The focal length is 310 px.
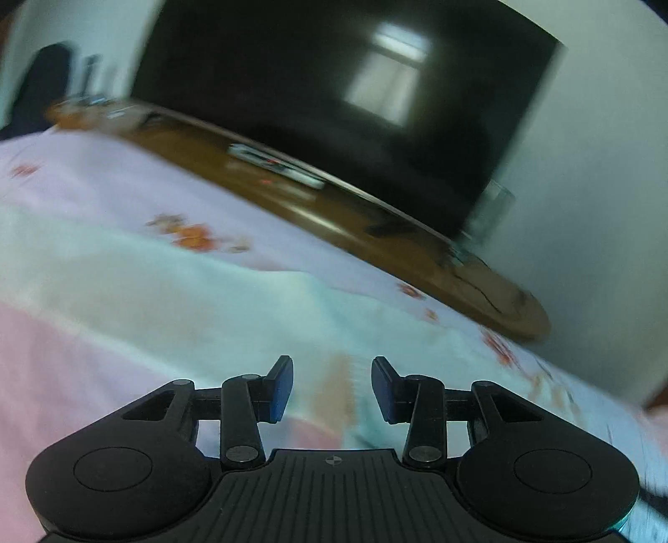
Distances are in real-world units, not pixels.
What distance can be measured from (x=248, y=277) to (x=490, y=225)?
2.711 ft

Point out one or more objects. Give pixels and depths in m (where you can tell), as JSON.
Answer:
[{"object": "cream knitted garment", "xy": [175, 292], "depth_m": 0.189}, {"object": "large dark TV", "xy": [334, 109], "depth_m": 0.675}, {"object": "curved wooden stand", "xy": [334, 225], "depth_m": 0.667}, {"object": "pink floral bedsheet", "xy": [63, 376]}]

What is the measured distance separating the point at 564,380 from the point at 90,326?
1.717 feet

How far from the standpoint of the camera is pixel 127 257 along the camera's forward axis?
0.623 ft

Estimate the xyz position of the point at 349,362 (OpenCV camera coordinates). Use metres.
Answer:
(0.010, 0.050, 0.210)

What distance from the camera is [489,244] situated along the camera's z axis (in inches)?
38.07

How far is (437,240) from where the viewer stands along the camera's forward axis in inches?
34.87

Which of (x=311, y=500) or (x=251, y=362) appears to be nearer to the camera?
(x=311, y=500)

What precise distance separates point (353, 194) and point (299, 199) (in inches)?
6.97

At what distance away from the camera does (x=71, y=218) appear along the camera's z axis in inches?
7.30

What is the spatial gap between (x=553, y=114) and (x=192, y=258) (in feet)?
3.63

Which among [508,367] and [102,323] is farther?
[508,367]

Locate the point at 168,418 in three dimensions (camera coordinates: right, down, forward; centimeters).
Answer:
(-4.5, 3.5, 7.1)

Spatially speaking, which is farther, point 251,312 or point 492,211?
point 492,211

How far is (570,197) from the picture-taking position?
826mm

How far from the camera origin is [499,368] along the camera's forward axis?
0.961 ft

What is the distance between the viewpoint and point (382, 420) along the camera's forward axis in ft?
0.59

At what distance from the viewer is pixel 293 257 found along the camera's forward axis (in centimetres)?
29.5
